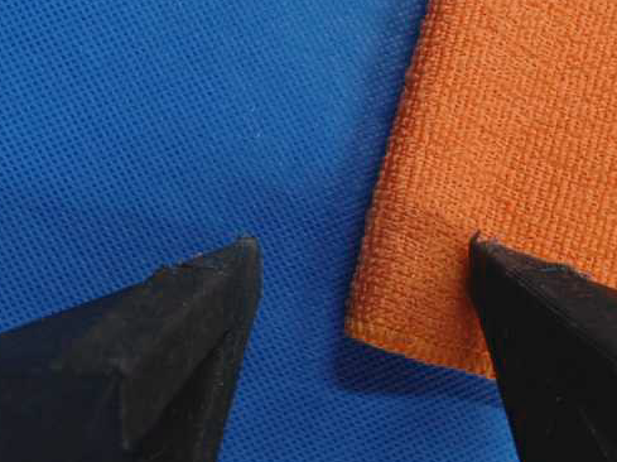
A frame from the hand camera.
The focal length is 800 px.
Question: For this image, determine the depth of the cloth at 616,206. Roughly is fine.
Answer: 168 millimetres

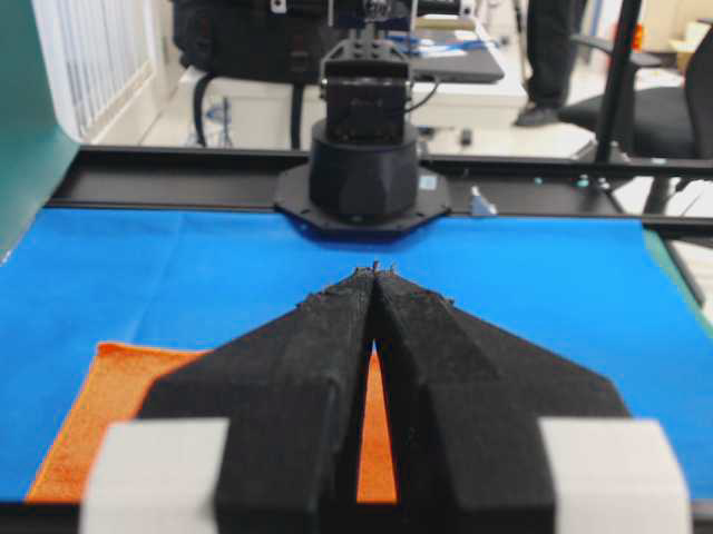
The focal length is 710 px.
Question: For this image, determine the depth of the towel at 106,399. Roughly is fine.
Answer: 559 millimetres

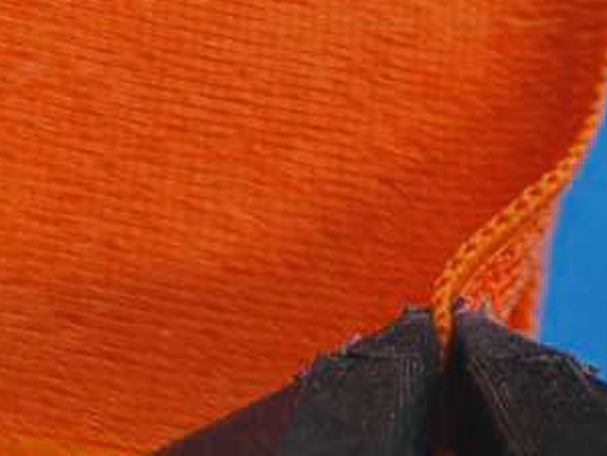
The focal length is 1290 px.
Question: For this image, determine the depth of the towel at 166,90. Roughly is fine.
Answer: 191 millimetres

